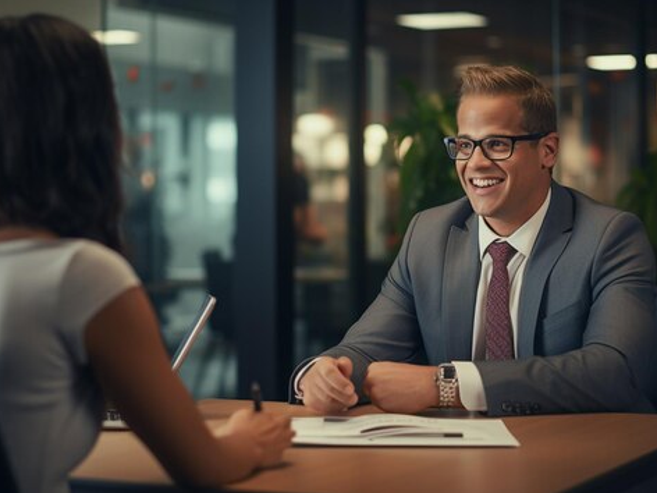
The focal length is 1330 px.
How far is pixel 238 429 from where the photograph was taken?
2.06 m

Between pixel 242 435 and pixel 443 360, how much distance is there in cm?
123

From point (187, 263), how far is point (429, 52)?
1.65 meters

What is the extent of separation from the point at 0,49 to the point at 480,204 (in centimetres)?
157

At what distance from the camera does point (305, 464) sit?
6.93 ft

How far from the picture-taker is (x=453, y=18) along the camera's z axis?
687 cm

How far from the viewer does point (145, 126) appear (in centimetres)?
671

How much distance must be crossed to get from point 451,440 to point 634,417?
0.56 meters

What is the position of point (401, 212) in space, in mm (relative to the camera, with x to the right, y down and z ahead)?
(341, -159, 6222)

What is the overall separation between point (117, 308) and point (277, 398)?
365cm

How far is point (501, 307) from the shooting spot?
3093 millimetres

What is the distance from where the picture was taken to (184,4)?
6.65m

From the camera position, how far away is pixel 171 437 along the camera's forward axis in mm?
1855

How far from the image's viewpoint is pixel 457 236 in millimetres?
3261

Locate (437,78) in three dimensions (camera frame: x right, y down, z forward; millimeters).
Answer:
(558, -857, 6818)

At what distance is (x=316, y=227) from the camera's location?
6.87 m

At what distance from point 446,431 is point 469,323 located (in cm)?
81

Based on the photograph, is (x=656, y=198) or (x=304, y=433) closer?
(x=304, y=433)

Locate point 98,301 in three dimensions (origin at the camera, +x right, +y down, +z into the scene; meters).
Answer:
(-0.30, 0.07, 1.76)

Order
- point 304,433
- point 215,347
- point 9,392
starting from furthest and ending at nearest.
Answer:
1. point 215,347
2. point 304,433
3. point 9,392

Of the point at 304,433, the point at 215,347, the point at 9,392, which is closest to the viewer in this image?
the point at 9,392

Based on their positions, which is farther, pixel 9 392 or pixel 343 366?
pixel 343 366
